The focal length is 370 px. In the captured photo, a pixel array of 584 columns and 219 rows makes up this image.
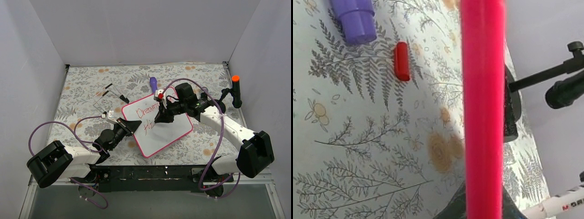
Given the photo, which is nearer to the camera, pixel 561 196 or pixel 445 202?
pixel 561 196

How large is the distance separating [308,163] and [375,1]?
0.656 ft

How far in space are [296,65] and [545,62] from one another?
0.597 meters

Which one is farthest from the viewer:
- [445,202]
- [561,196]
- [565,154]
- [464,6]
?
[565,154]

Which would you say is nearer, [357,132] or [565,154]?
[357,132]

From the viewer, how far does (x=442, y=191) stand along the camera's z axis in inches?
14.79

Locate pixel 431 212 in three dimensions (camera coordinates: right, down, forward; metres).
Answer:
(-0.006, 0.098, 0.345)

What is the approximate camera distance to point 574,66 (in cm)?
56.2

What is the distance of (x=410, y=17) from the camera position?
44.4 centimetres

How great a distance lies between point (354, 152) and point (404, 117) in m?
0.082

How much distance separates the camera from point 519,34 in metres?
0.806

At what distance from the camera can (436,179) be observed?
0.372 meters

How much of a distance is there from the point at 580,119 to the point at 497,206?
2.335 ft

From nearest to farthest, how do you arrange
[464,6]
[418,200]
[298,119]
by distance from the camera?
[464,6]
[298,119]
[418,200]

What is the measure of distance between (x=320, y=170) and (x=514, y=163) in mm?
381

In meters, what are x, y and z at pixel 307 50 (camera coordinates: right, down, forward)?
(-0.094, -0.042, 0.288)

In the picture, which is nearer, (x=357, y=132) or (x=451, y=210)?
(x=451, y=210)

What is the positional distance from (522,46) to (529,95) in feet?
0.357

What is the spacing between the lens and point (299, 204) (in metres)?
0.234

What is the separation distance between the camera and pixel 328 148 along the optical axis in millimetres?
270

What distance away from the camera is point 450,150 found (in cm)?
41.5

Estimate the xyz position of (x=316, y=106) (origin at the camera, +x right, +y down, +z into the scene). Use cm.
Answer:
(-8.5, -0.1, 27.6)

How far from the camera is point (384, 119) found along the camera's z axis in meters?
0.335
